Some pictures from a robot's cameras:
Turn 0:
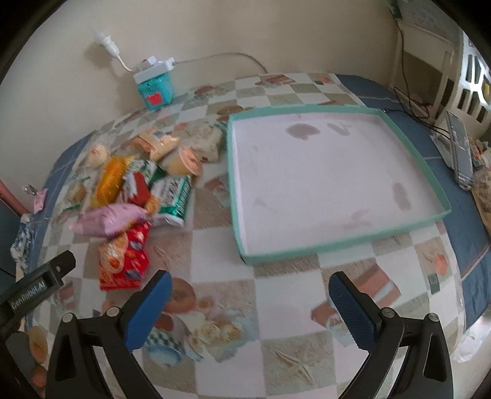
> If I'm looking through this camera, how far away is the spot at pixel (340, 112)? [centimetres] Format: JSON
{"estimate_cm": 27.2}
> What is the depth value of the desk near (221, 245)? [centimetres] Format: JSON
{"estimate_cm": 20.1}
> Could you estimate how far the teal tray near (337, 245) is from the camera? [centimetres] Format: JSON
{"estimate_cm": 17.1}
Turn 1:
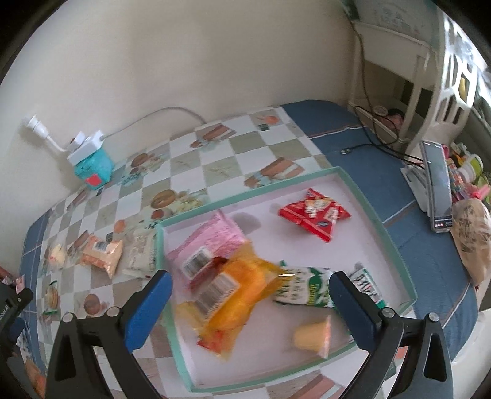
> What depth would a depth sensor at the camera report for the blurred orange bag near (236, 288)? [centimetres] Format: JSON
{"estimate_cm": 15.6}
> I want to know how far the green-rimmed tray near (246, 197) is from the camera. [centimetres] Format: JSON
{"estimate_cm": 26.8}
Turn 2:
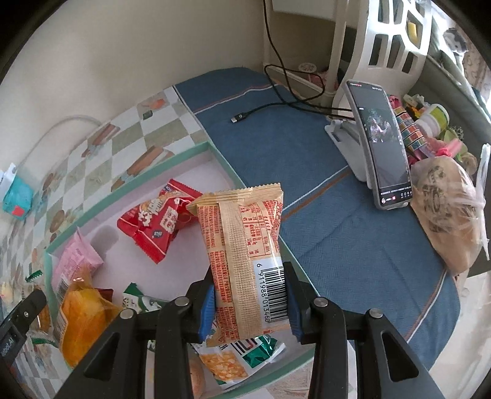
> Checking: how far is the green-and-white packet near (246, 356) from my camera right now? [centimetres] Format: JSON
{"estimate_cm": 11.0}
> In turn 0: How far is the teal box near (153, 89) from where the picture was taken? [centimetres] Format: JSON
{"estimate_cm": 36.2}
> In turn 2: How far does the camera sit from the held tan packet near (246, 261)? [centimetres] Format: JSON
{"estimate_cm": 9.7}
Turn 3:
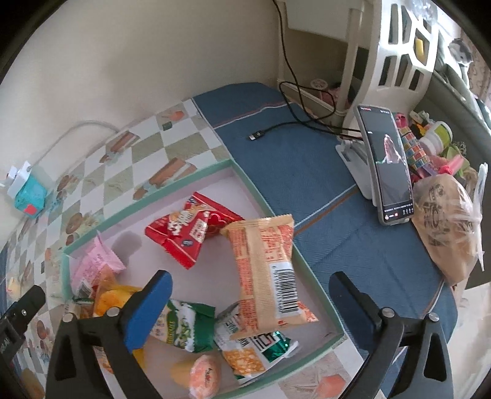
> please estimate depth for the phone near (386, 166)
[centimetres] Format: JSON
{"estimate_cm": 19.0}
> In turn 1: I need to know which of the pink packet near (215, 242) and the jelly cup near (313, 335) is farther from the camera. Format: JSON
{"estimate": "pink packet"}
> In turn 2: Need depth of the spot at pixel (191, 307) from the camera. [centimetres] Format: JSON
{"estimate_cm": 7.3}
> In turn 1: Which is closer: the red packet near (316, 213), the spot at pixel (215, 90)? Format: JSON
{"estimate": "red packet near (316, 213)"}
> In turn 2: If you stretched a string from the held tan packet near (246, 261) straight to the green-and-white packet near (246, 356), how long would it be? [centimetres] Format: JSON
{"estimate_cm": 8.0}
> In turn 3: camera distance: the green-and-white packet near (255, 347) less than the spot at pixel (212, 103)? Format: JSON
{"estimate": true}
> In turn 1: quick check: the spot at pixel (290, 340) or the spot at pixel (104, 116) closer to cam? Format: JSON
{"estimate": "spot at pixel (290, 340)"}
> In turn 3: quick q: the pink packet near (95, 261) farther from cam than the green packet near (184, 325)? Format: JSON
{"estimate": true}
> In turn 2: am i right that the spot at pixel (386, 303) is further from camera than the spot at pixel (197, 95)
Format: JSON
{"estimate": false}
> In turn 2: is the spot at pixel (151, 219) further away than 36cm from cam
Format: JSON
{"estimate": false}
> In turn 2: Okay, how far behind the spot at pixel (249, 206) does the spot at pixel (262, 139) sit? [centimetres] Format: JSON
{"estimate_cm": 13.0}
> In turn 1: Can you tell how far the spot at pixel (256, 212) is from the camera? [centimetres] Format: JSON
{"estimate_cm": 27.6}
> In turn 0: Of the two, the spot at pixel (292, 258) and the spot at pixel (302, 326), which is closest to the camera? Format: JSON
{"estimate": "spot at pixel (302, 326)"}
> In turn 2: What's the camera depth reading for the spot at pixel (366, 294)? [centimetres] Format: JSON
{"estimate_cm": 15.1}
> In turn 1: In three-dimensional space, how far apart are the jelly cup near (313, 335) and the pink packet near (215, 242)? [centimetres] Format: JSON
{"estimate_cm": 14.9}
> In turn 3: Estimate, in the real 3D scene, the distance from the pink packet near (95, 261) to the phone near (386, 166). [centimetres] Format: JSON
{"estimate_cm": 37.4}
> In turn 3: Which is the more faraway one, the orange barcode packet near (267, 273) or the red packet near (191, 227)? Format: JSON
{"estimate": "red packet"}
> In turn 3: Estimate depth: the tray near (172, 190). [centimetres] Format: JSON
{"estimate_cm": 22.0}
